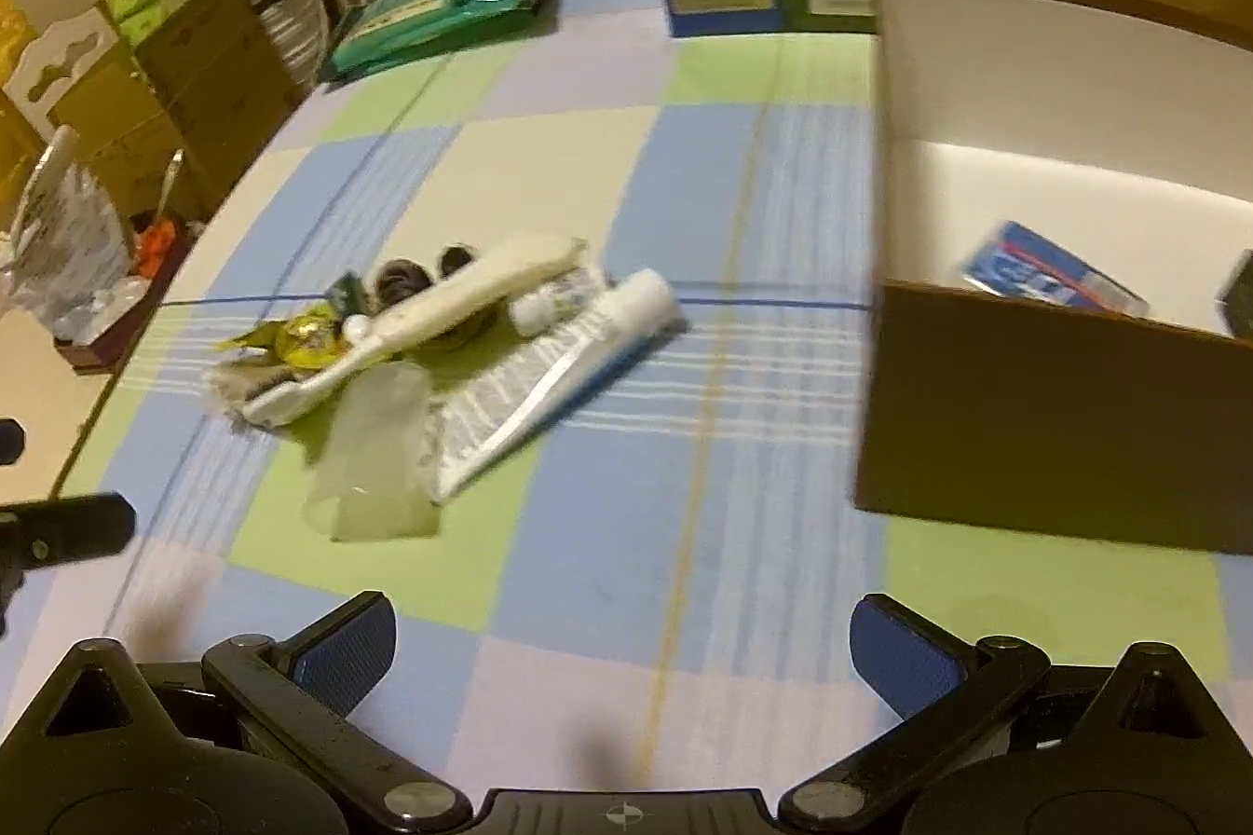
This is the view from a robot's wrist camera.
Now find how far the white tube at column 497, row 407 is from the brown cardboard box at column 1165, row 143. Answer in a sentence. From the brown cardboard box at column 1165, row 143 to the white tube at column 497, row 407 it is 402 mm.
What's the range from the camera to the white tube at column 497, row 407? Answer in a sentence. The z-distance from the camera to the white tube at column 497, row 407 is 302 mm.
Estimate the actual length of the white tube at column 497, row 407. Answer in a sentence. At full length, the white tube at column 497, row 407 measures close to 125 mm.
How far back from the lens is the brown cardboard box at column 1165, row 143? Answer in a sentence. The camera sees the brown cardboard box at column 1165, row 143 at a depth of 283 mm.
